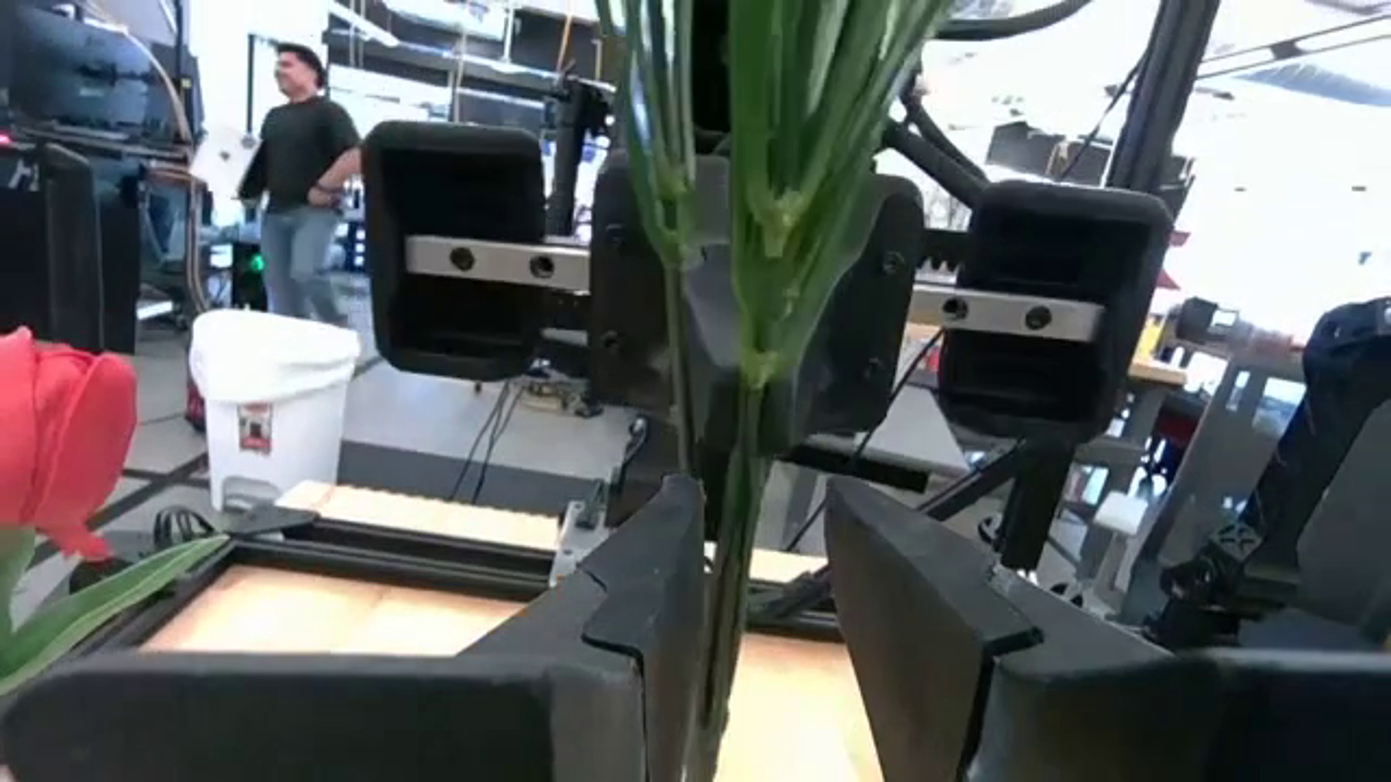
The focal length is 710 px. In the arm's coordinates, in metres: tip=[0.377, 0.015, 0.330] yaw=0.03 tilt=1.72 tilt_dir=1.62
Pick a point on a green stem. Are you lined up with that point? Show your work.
Green stem: pixel (746, 435)
Spot straight below the gripper: (766, 521)
Gap right in the picture ~ -0.006 m
Gap up in the picture ~ -0.007 m, after correcting for the viewing angle (in raw pixels, the point is above the landing spot)
Picture right, in the arm's axes = (cos(yaw), sin(yaw)) = (cos(0.03), sin(0.03)) = (1.000, 0.030)
Picture up, in the arm's axes = (-sin(yaw), cos(yaw)) = (-0.030, 1.000)
Move = gap right * picture right + gap up * picture up = -0.006 * (1.000, 0.030) + (-0.007) * (-0.030, 1.000) = (-0.006, -0.007) m
Target = tip + move = (0.377, 0.015) + (-0.006, -0.007) = (0.371, 0.008) m
Distance to move = sqrt((-0.006)**2 + (-0.007)**2) = 0.009 m
Lined up (within 0.02 m)? 0.009 < 0.02, so yes
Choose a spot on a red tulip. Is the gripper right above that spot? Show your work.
Red tulip: pixel (66, 387)
Spot straight below the gripper: (766, 521)
Gap right in the picture ~ -0.163 m
Gap up in the picture ~ 0.062 m
Picture right, in the arm's axes = (cos(yaw), sin(yaw)) = (cos(0.03), sin(0.03)) = (1.000, 0.030)
Picture up, in the arm's axes = (-sin(yaw), cos(yaw)) = (-0.030, 1.000)
Move = gap right * picture right + gap up * picture up = -0.163 * (1.000, 0.030) + 0.062 * (-0.030, 1.000) = (-0.165, 0.057) m
Target = tip + move = (0.377, 0.015) + (-0.165, 0.057) = (0.212, 0.072) m
Distance to move = sqrt((-0.165)**2 + 0.057**2) = 0.175 m
Lined up (within 0.02 m)? 0.175 >= 0.02, so no
